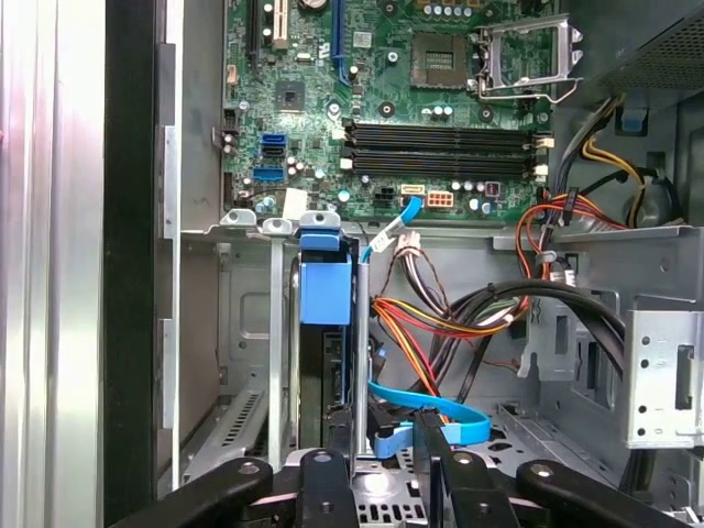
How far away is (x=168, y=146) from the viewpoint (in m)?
0.169

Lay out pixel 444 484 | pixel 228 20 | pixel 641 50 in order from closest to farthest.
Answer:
pixel 444 484
pixel 641 50
pixel 228 20

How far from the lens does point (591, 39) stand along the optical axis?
11.47 inches

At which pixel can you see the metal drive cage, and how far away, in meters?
(276, 330), 0.187 meters

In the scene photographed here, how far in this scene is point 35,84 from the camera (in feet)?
1.077

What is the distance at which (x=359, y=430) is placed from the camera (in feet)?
0.644

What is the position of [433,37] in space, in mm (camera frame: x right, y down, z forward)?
(61, -172, 320)

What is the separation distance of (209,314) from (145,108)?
0.169m

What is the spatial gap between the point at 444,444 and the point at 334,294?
0.083m

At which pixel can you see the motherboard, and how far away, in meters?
[364, 100], 0.321 meters

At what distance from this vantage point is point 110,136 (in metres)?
0.162

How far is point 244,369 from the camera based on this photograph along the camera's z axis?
336 millimetres

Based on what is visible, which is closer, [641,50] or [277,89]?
[641,50]

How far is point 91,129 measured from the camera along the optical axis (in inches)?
13.03

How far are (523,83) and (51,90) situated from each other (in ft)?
1.160

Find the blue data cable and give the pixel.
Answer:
(471, 425)

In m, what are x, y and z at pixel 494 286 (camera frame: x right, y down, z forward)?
(0.094, 0.011, 0.286)

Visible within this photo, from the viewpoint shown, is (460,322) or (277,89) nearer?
(460,322)

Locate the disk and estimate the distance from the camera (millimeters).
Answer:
(328, 292), 184 millimeters

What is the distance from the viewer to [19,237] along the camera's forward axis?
1.085ft

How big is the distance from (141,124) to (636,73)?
29.4cm
